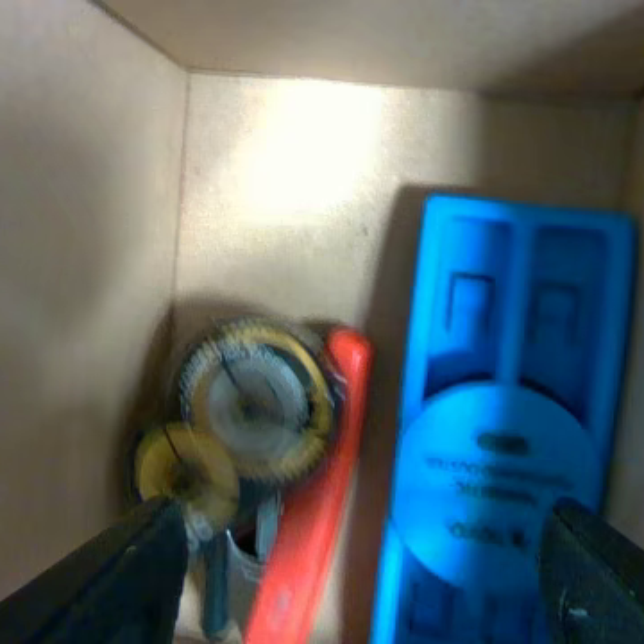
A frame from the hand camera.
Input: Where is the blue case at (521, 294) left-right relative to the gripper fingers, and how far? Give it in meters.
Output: About 0.042 m to the right, I think.
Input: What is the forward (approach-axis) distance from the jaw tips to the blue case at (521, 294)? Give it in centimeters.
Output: 6.3 cm or so.
